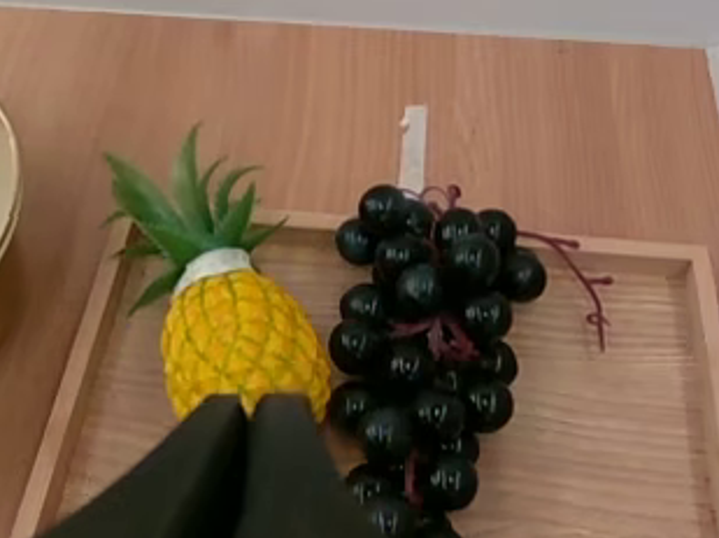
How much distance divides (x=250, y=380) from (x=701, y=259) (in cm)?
20.2

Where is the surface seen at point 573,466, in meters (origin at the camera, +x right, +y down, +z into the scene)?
(0.082, 0.075, 0.354)

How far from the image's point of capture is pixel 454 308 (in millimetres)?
348

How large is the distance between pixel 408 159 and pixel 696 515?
20.6 centimetres

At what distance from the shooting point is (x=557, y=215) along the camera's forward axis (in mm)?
429

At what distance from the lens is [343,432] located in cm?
34.4

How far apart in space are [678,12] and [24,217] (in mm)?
351

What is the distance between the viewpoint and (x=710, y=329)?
36.8 cm

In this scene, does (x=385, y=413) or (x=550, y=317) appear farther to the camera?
(x=550, y=317)

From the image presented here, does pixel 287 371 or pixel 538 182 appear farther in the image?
pixel 538 182

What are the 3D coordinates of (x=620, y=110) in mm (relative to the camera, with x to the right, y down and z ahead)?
(135, -83, 463)

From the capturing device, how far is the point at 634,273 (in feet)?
1.308

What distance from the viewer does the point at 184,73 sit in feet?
1.575

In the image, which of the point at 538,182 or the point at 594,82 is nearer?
the point at 538,182

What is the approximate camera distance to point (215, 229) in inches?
14.04

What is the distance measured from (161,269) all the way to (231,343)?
0.327ft

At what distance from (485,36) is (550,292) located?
0.172m

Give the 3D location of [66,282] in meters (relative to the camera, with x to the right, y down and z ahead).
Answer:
(-0.133, 0.006, 0.410)

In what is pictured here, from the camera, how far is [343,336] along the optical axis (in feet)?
1.113

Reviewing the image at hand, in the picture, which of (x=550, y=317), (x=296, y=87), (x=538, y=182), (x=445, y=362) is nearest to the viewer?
(x=445, y=362)

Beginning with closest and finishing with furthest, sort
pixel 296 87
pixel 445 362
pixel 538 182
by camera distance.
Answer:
pixel 445 362 → pixel 538 182 → pixel 296 87

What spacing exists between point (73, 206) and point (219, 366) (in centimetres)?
16.1

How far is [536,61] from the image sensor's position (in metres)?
0.483
